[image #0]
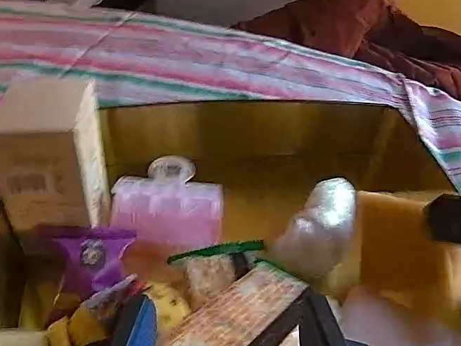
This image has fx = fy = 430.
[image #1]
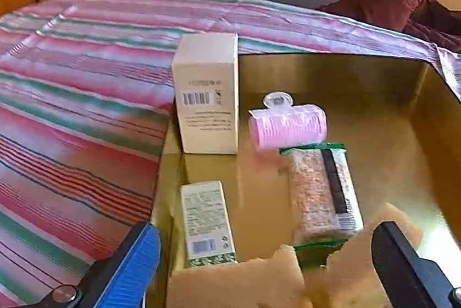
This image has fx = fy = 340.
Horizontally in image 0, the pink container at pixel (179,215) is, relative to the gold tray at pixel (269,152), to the left.
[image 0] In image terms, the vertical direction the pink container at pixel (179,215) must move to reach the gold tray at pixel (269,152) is up.
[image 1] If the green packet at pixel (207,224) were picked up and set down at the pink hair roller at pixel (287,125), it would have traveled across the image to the right.
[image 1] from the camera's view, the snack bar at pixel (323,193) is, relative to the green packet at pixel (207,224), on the right.
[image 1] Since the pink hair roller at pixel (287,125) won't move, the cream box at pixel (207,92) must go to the right in the image to meet it.
